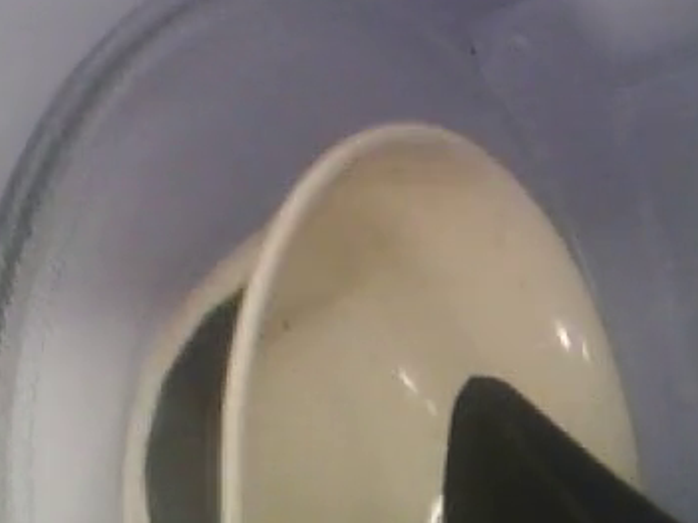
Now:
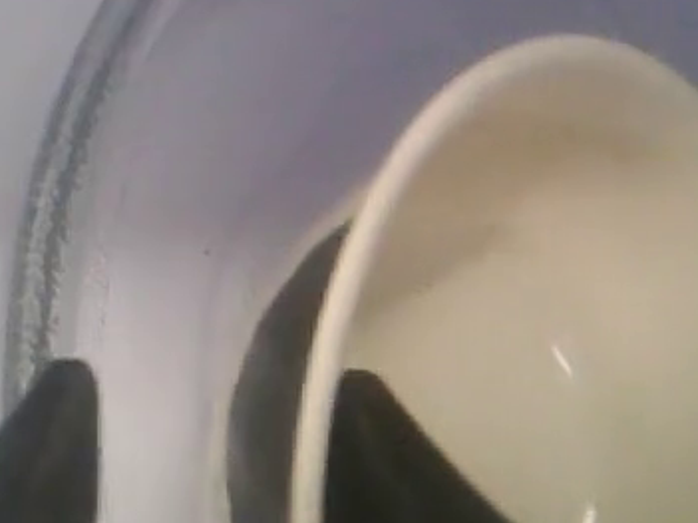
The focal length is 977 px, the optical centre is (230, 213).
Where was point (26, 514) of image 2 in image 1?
on the gripper
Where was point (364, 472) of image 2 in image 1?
on the gripper
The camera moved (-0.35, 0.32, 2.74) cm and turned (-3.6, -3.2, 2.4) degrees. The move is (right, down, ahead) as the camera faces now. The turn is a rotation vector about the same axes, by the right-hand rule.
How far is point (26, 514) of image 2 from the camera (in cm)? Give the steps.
Match in image 1: it moves with the camera, so can't triangulate
Depth by eye ≈ 8.7 cm
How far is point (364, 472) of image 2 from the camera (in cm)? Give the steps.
Match in image 1: it moves with the camera, so can't triangulate
Depth by eye ≈ 10.3 cm
